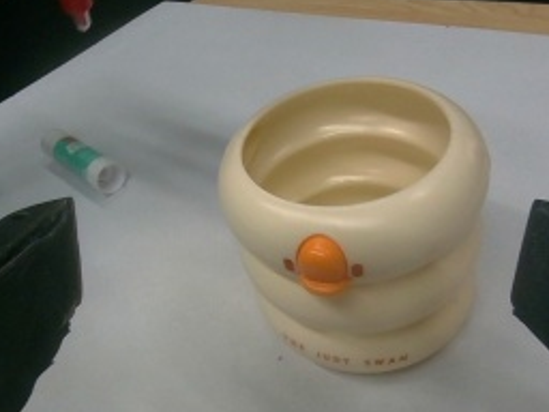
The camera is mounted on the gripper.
[request] Estimate the camera's range to pixel x=198, y=363. Report lengths in millimetres. Format: JSON
[reply] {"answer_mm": 232}
[request] Pixel x=230, y=207 is how far from the camera, in millimetres? Format: JSON
[reply] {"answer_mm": 174}
[request] Which is the more distant of pixel x=209, y=37 and pixel x=316, y=226? Format: JSON
[reply] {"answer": "pixel x=209, y=37"}
[request] Depth of pixel x=363, y=297 from the viewer, in millimetres? Format: JSON
[reply] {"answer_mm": 166}
[request] How far off is pixel x=288, y=406 from whoever took this picture, in millimetres? Format: JSON
[reply] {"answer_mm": 209}
